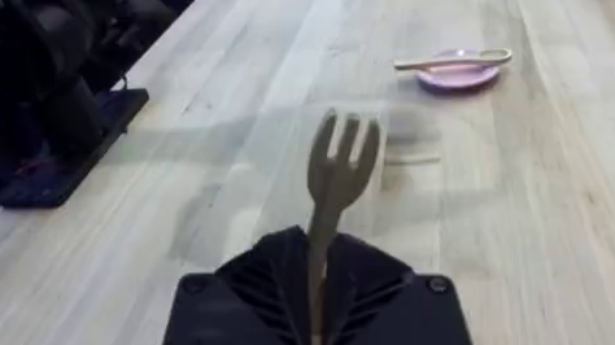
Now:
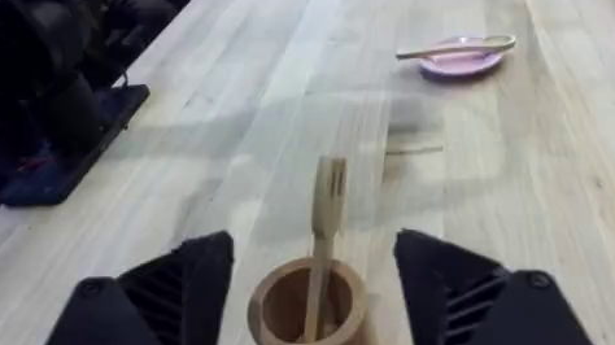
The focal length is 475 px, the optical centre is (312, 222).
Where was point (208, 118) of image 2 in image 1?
[207, 124]
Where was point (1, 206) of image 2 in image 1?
[0, 208]
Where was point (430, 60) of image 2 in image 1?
[427, 72]
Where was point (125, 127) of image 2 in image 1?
[124, 131]
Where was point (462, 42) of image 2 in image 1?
[460, 55]
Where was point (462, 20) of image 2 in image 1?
[459, 32]
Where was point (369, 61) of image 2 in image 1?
[367, 71]
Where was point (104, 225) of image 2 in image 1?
[103, 229]
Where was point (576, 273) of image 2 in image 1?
[569, 286]
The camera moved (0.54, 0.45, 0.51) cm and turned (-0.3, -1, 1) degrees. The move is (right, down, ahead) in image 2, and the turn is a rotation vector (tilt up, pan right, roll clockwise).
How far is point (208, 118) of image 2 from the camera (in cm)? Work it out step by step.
Match in image 1: (207, 124)
Lens distortion: small
With the camera's turn undone = (207, 124) rotated by (0.3, 1, -1) degrees = (214, 124)
Disparity in x = 214 - 208 = 6 px, too small to triangulate
Depth: about 49.2 cm
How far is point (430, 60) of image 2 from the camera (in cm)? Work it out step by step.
Match in image 1: (427, 72)
Lens distortion: small
With the camera's turn undone = (427, 72) rotated by (0.3, 1, -1) degrees = (433, 67)
Disparity in y = 67 - 60 = 7 px, too small to triangulate
Depth: about 46.6 cm
